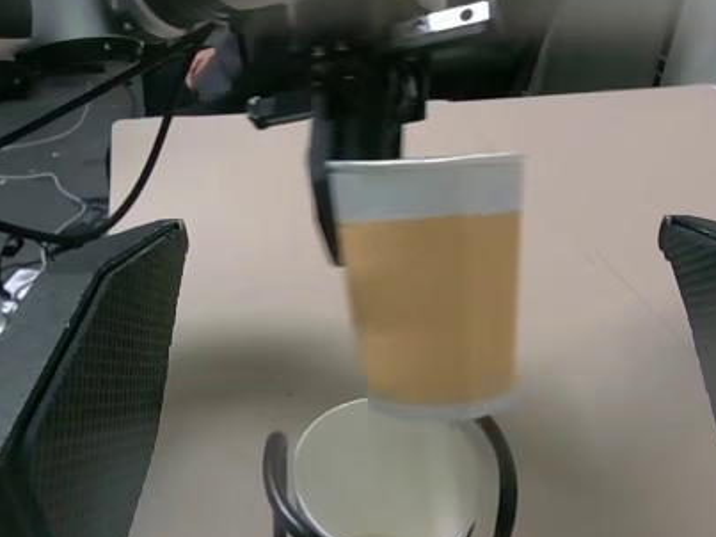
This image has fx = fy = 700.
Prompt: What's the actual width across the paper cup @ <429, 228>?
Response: Approx. 6.3 cm

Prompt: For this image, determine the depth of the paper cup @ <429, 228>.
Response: Approx. 24.2 cm

